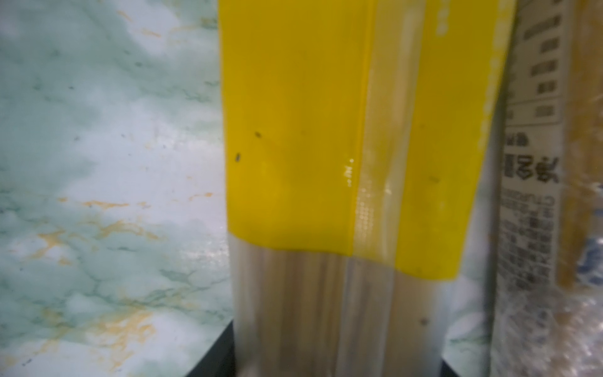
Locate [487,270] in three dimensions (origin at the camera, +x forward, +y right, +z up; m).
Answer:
(0.086, 0.071, -0.033)

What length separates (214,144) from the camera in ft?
0.269

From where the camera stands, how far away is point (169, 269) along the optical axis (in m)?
0.091

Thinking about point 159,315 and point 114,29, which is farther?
point 159,315

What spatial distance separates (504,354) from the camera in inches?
3.21

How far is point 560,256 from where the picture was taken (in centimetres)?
6.4

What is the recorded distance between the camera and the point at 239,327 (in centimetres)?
7.9

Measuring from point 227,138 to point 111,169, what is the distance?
0.049 m

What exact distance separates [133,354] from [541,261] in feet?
0.554

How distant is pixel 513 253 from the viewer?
75 millimetres

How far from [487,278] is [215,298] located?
0.115m

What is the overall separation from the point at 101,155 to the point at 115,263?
0.043 meters

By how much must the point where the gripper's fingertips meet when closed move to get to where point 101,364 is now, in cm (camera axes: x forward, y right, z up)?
(0.5, -10.1, -2.9)

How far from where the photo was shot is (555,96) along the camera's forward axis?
0.198 ft

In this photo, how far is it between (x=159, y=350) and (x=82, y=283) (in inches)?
1.71

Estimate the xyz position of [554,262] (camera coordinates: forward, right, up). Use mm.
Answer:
(65, 75, -23)

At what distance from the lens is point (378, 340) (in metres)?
0.076

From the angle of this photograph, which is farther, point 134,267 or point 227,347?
point 134,267

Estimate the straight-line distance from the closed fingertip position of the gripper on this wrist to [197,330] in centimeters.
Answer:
5.5

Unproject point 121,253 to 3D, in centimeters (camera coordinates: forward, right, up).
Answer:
(8.9, -8.2, -2.7)

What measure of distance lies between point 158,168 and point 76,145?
0.031m

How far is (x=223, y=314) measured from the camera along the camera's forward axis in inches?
3.74

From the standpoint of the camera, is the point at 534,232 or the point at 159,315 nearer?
the point at 534,232

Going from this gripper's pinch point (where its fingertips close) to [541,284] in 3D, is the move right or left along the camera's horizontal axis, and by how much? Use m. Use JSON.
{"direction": "right", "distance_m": 0.074}

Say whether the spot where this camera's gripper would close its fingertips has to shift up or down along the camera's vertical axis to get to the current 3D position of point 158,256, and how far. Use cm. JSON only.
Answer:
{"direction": "up", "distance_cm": 2.2}
